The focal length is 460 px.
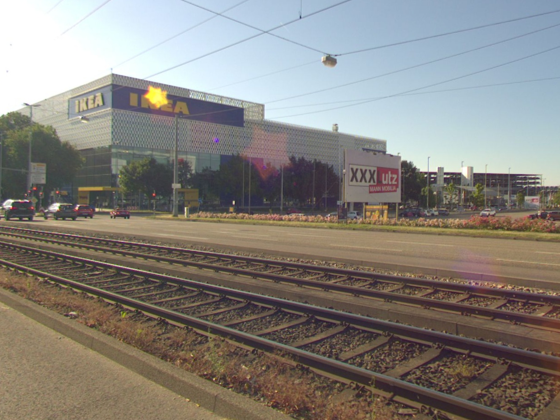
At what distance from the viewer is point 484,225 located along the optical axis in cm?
2818

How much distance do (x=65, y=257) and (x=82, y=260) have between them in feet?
3.75

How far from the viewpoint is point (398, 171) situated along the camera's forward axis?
136ft

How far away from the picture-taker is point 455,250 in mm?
14691

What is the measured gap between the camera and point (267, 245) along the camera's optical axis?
1682 cm

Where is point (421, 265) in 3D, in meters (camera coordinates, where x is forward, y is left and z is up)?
(10.05, -3.15, -1.20)

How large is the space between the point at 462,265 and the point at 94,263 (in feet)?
29.9

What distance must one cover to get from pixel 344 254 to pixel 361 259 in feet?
4.77

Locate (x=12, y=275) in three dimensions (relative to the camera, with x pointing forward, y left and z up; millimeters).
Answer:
(10747, 5946, -1403)

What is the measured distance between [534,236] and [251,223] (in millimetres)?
21520

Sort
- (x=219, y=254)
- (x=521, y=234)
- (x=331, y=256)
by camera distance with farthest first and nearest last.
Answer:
(x=521, y=234) → (x=219, y=254) → (x=331, y=256)

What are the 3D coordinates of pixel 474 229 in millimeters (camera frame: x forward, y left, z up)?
(28090, -12223, -1214)

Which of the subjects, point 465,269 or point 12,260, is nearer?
point 465,269

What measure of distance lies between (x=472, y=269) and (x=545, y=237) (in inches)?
520

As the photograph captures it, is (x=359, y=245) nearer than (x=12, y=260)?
No

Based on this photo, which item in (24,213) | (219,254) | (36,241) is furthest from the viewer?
(24,213)

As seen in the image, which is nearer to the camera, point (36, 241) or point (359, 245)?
point (359, 245)

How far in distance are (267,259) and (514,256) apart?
23.8 feet

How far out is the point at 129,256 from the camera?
13975mm

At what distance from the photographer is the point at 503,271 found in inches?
387

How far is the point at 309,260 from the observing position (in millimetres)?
12199

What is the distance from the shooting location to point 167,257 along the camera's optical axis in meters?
14.1

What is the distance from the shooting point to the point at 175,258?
45.5 feet
